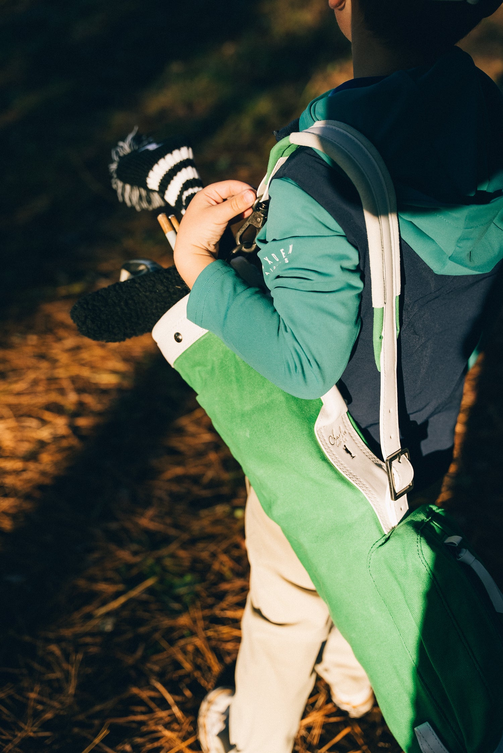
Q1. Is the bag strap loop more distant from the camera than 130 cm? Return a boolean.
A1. false

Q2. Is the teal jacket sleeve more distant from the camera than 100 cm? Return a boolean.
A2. false

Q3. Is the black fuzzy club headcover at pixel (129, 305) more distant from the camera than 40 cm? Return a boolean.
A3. true

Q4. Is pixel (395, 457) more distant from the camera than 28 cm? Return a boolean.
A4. true

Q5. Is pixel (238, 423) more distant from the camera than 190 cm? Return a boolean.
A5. false

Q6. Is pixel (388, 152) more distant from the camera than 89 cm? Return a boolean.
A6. false

